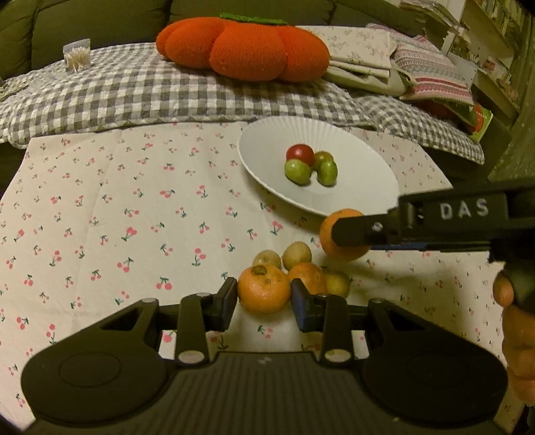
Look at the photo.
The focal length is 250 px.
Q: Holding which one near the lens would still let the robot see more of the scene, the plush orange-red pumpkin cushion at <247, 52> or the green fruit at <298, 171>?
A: the green fruit
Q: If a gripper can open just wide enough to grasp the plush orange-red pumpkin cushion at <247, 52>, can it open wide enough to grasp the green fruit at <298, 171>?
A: yes
